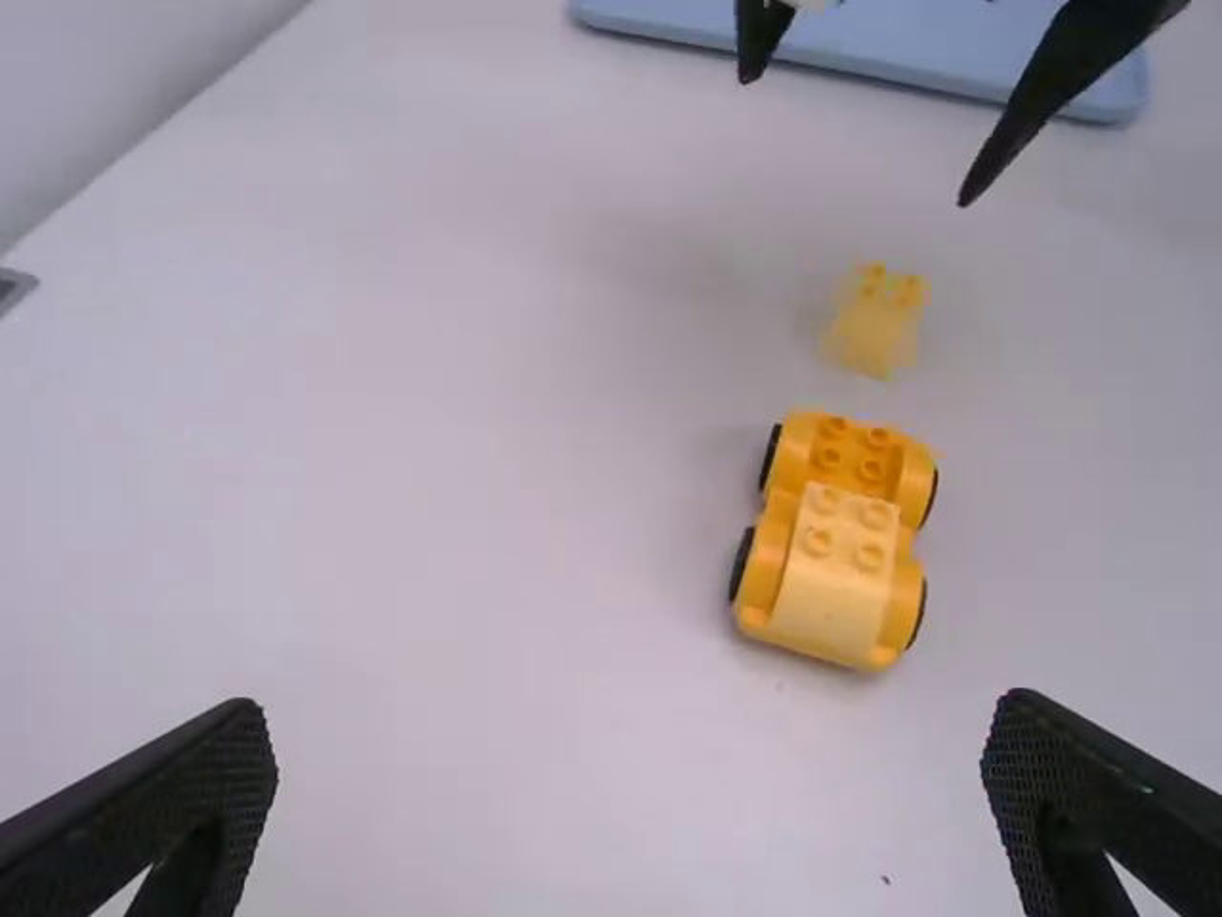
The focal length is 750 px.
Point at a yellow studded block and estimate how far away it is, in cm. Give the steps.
Position in the image: (881, 304)
Opposite edges: (861, 373), (894, 273)
Size in the image = sqrt((894 - 861)^2 + (373 - 273)^2) = 105 px
Actual size: about 4.8 cm
Distance from the camera = focal length * actual size / size in the image = 750 * 4.8 / 105 = 34.3 cm
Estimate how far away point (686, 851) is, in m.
0.219
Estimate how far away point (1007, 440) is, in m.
0.311
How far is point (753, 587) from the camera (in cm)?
24.1
